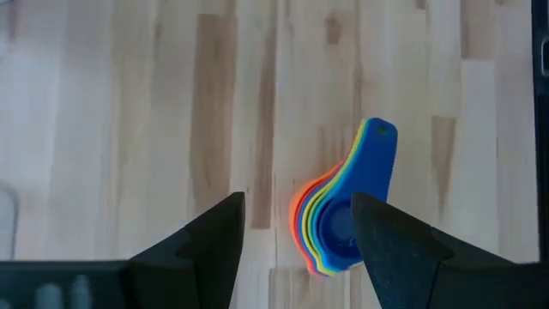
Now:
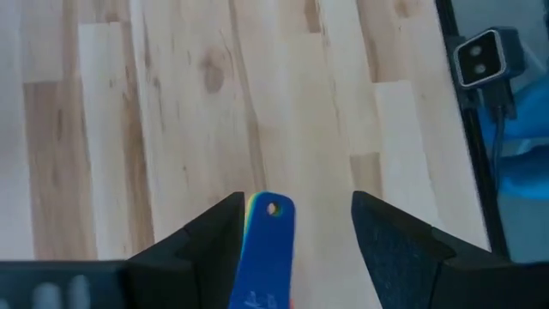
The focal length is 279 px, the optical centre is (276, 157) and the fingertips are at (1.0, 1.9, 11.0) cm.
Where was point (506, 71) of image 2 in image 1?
out of view
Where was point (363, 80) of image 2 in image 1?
[455, 55]
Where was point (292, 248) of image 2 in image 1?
[391, 161]
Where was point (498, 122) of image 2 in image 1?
out of view
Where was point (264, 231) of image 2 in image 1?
[374, 144]
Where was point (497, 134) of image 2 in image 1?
out of view
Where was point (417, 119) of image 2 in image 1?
[494, 96]
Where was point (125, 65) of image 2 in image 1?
[270, 12]
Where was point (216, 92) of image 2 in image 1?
[335, 43]
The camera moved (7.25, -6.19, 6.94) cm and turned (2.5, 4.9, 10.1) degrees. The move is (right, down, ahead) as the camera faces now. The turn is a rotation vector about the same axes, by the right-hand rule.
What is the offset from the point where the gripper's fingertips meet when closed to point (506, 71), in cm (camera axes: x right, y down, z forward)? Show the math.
In image 1: out of view, so can't triangulate
Depth ≈ 24.7 cm
Right of the camera ≈ 20.7 cm
Down from the camera ≈ -7.7 cm
Offset = (right, down, depth) - fingertips = (20.7, -7.7, 24.7) - (1.0, 1.9, 11.0) = (19.7, -9.6, 13.7) cm
Is that point where the fingertips would close? no
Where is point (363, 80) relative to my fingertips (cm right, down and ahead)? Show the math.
In image 1: (455, 55)
Lens distortion: small
Without the rotation = (455, 55) rotated by (-2.5, -4.9, -10.1) degrees = (403, 47)
Parallax in x = 403 - 363 = 40 px
Pixels from centre = 403 - 276 = 127 px
Depth = (focal length * move right - pixels from centre * move ahead) / parallax = (279 * 7.25 - 127 * 6.94) / 40 = (2022.75 - 881.38) / 40 = 1141.37 / 40 = 28.5 cm
Right of the camera = (x - centre x) * depth / focal length = (363 - 276) * 28.5 / 279 = 8.9 cm
Down from the camera = (y - centre y) * depth / focal length = (80 - 157) * 28.5 / 279 = -7.9 cm
Offset = (right, down, depth) - fingertips = (8.9, -7.9, 28.5) - (1.0, 1.9, 11.0) = (7.9, -9.8, 17.5) cm
Is that point where the fingertips would close? no
